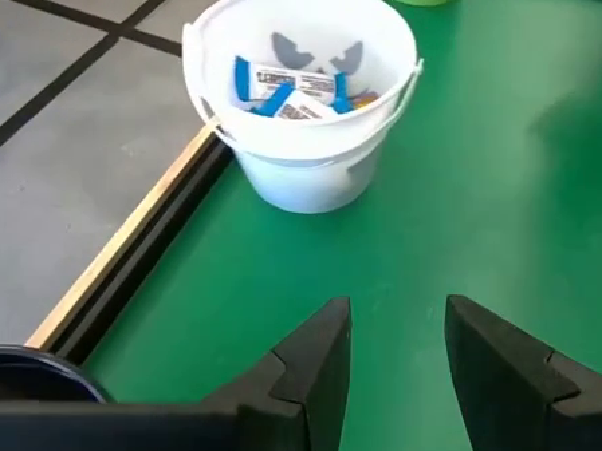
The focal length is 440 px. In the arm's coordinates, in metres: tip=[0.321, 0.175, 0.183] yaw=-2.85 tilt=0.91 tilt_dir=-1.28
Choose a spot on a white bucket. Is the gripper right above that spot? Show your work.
White bucket: pixel (309, 158)
Where the gripper would land: (382, 434)
Gap right in the picture: about -0.045 m
Gap up in the picture: about 0.144 m
Picture right, in the arm's axes = (cos(yaw), sin(yaw)) = (cos(-2.85), sin(-2.85)) = (-0.958, -0.287)
Picture up, in the arm's axes = (-sin(yaw), cos(yaw)) = (0.287, -0.958)
Move = gap right * picture right + gap up * picture up = -0.045 * (-0.958, -0.287) + 0.144 * (0.287, -0.958) = (0.084, -0.125) m
New position = tip + move = (0.321, 0.175) + (0.084, -0.125) = (0.405, 0.050) m
Distance to move = sqrt(0.084^2 + (-0.125)^2) = 0.151 m
Lined up (within 0.02 m)? 0.151 >= 0.02, so no
